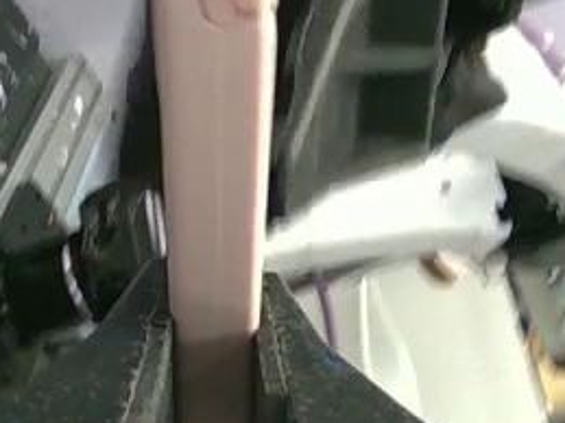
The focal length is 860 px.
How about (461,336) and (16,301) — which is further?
(461,336)

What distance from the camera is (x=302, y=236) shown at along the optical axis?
1.699 feet

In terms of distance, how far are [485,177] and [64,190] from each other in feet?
1.098

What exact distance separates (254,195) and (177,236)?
1.1cm

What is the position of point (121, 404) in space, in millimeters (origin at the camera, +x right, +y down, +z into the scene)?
(-16, 19, 85)

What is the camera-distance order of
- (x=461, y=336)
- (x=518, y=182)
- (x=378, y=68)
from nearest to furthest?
(x=378, y=68) → (x=518, y=182) → (x=461, y=336)

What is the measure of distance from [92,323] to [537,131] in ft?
0.952

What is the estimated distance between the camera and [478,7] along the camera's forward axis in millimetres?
288

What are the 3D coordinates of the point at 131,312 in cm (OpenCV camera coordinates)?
(-2.0, 1.4, 11.5)

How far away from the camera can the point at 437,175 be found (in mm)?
538

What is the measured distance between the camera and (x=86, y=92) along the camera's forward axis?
769 millimetres

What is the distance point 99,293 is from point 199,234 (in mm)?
421

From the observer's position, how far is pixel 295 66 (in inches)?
5.72

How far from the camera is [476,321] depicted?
2983 mm

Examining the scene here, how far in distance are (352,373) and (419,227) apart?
0.441 meters

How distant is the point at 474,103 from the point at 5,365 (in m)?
0.341

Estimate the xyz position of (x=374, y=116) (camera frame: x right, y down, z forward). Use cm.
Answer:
(2.1, -2.2, 19.7)

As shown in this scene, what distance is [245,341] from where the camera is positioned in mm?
115

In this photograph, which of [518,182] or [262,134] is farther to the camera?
[518,182]

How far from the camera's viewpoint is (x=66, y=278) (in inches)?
20.71

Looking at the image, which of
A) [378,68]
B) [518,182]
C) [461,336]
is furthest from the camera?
[461,336]

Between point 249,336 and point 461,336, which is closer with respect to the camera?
point 249,336

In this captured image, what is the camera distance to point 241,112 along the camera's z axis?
94 mm
